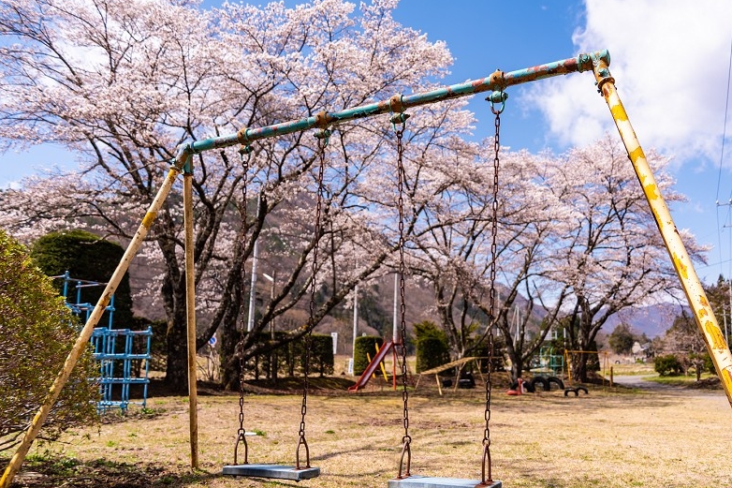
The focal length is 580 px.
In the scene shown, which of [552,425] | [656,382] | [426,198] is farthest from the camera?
[656,382]

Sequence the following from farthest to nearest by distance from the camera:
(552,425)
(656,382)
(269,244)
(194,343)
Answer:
(656,382), (269,244), (552,425), (194,343)

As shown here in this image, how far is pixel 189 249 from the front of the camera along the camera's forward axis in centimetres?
539

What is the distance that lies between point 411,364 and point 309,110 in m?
27.4

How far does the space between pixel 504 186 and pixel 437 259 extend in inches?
193

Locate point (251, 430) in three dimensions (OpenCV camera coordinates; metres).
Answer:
(-1.60, 2.62, 8.11)

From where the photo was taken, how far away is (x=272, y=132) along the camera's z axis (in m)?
5.18

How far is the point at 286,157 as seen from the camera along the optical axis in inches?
602

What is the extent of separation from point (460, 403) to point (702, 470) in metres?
8.57

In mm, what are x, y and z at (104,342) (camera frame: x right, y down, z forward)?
(-4487, 1698, 10145)

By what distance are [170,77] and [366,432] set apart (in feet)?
33.7

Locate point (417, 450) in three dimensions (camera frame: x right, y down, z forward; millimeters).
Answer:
(647, 2557, 7056)

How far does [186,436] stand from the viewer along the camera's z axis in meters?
7.40

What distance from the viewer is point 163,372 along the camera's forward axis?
59.7 ft

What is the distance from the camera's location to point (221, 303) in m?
14.9

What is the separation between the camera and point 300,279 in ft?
158

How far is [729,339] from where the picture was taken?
49253mm

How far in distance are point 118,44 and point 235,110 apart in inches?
128

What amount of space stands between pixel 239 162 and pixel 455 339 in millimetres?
11305

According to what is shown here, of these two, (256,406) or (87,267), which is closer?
(256,406)

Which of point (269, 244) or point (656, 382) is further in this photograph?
point (656, 382)

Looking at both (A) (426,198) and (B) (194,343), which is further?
(A) (426,198)

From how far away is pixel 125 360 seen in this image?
1002 cm
